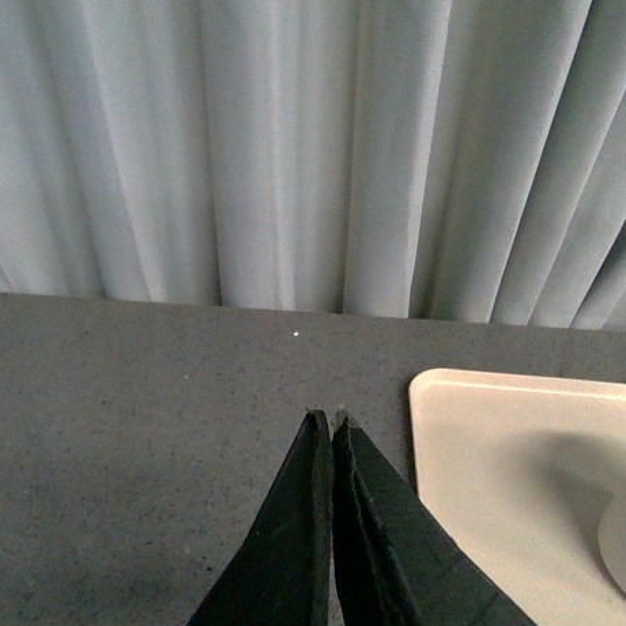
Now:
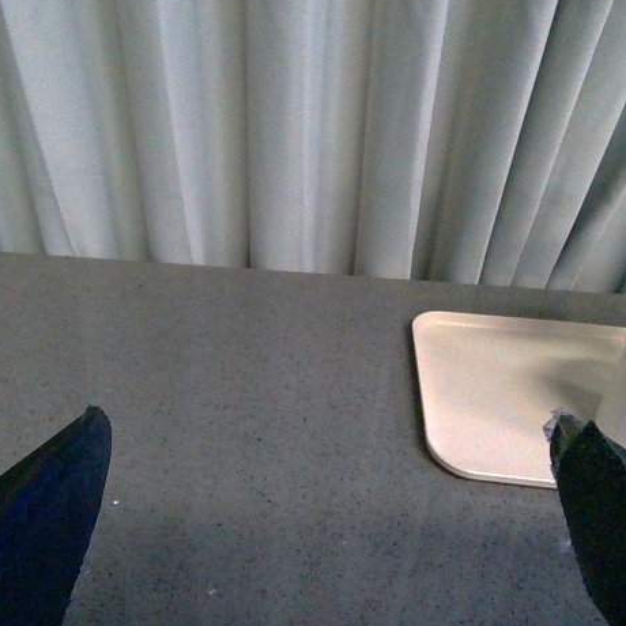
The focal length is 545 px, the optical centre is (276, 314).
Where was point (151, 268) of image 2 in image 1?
[101, 309]
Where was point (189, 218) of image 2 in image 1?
[143, 250]
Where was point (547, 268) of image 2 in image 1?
[573, 304]
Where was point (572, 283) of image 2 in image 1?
[602, 321]
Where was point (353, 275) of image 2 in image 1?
[340, 313]
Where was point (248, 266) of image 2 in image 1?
[218, 302]
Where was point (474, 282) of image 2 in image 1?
[484, 320]
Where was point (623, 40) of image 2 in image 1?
out of view
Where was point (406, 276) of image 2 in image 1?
[403, 314]
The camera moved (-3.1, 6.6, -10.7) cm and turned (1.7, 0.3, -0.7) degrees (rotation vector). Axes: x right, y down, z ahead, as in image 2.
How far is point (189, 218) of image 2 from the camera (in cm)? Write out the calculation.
Same point in image 1: (143, 250)
Lens distortion: small
Corrected for the turn = (143, 250) rotated by (-1.7, -0.3, 0.7) degrees = (141, 265)
Parallax in x = 141 - 189 = -48 px
Pixels from centre = 141 - 276 = -135 px
Depth = (focal length * move right - pixels from centre * move ahead) / parallax = (545 * (-3.1) - (-135) * (-10.7)) / (-48) = (-1689.5 - 1444.5) / (-48) = -3134 / (-48) = 65.3 cm
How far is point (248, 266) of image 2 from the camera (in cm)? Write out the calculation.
Same point in image 1: (218, 302)
Lens distortion: small
Corrected for the turn = (218, 302) rotated by (-1.7, -0.3, 0.7) degrees = (215, 317)
Parallax in y = 317 - 266 = 51 px
Pixels from centre = 317 - 314 = 3 px
Depth = (focal length * move down - pixels from centre * move ahead) / parallax = (545 * 6.6 - 3 * (-10.7)) / 51 = (3597 - (-32.1)) / 51 = 3629.1 / 51 = 71.2 cm
